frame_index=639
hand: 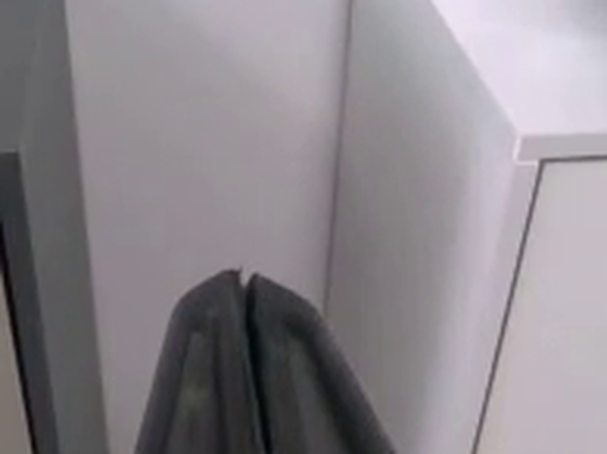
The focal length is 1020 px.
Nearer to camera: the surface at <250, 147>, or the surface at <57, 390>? the surface at <57, 390>
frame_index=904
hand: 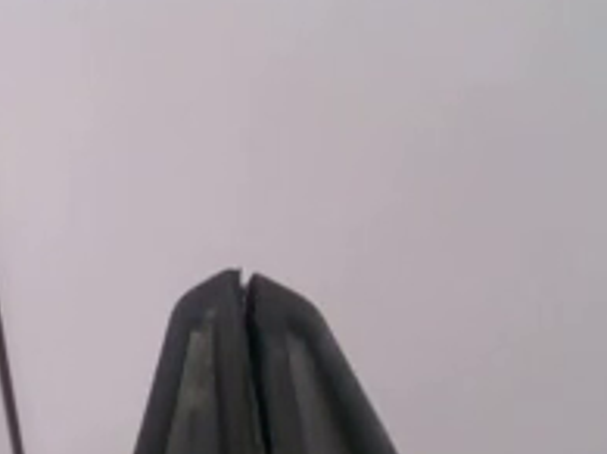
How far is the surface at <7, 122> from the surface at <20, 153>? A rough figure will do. 1 centimeter
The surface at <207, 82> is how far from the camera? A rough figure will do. 27 centimeters
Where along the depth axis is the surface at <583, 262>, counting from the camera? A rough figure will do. 33 centimeters
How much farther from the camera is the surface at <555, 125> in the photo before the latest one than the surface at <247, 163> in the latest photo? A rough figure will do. 8 centimeters
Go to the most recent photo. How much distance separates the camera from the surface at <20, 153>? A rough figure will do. 28 centimeters
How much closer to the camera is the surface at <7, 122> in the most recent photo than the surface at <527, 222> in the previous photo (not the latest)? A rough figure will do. 11 centimeters
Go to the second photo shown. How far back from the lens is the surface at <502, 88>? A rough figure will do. 29 centimeters
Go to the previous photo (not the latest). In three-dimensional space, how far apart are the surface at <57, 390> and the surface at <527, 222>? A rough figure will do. 20 centimeters
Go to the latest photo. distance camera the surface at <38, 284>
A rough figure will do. 30 centimeters
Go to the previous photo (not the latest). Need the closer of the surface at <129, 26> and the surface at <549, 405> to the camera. the surface at <549, 405>
